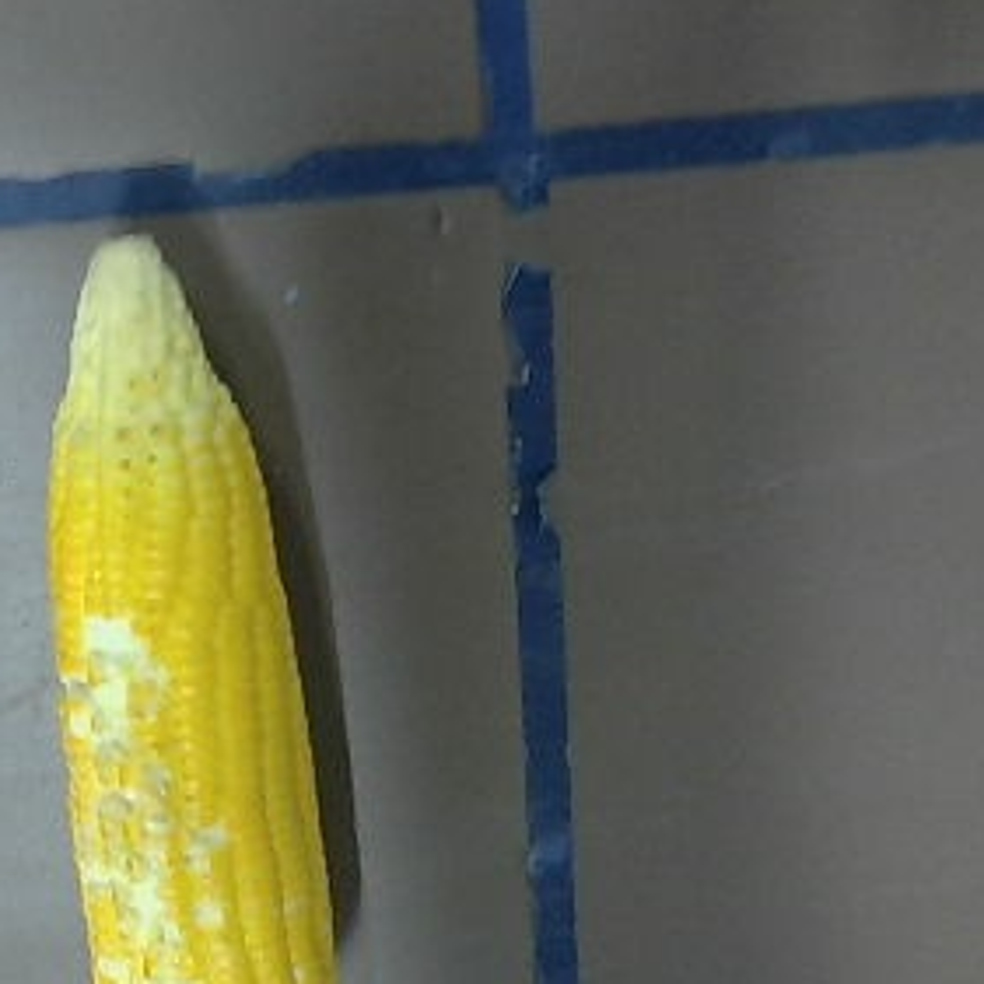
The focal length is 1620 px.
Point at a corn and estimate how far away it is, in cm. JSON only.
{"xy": [204, 884], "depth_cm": 31.6}
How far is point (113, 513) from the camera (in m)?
0.303
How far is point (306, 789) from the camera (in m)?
0.328
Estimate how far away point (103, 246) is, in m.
0.310
